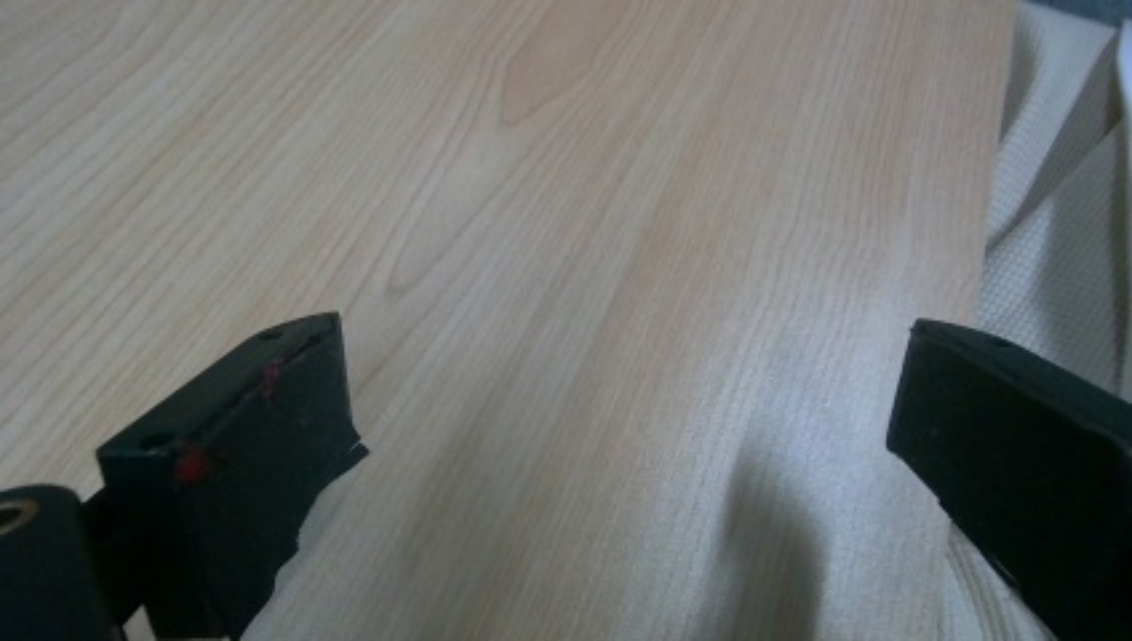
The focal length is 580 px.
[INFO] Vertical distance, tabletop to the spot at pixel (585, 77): 0.0cm
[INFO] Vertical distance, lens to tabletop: 11.8cm
